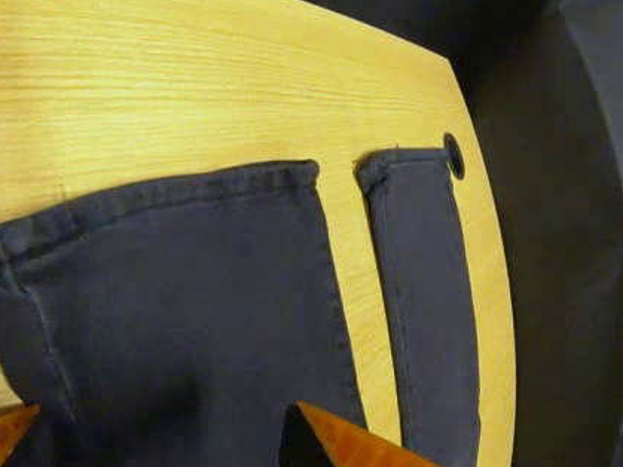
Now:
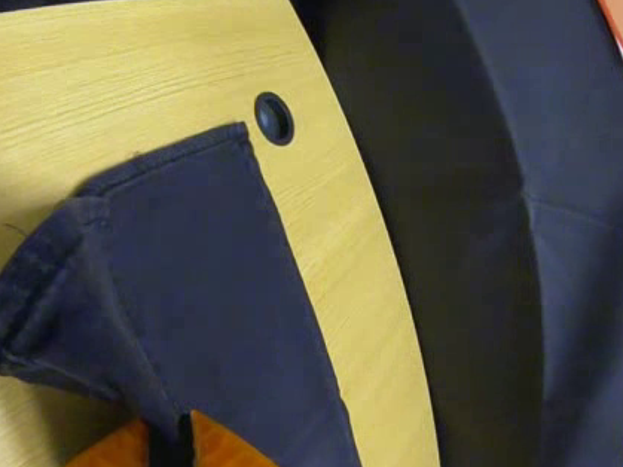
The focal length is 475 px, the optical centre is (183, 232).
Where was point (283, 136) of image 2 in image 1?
[459, 172]
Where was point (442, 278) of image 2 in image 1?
[550, 323]
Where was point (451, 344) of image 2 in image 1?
[546, 388]
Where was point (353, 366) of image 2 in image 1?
[488, 386]
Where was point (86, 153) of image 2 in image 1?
[367, 135]
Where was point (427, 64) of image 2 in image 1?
[561, 130]
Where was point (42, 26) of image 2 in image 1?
[332, 26]
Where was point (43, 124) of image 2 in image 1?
[342, 101]
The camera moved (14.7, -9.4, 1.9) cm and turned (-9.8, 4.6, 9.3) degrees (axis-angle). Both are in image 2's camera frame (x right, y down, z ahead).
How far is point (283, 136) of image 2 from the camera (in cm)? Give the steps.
In image 1: (459, 172)
Lens distortion: too large to triangulate
Estimated depth: about 42.7 cm
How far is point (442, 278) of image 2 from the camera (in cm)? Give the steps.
In image 1: (550, 323)
Lens distortion: too large to triangulate
Estimated depth: about 53.2 cm
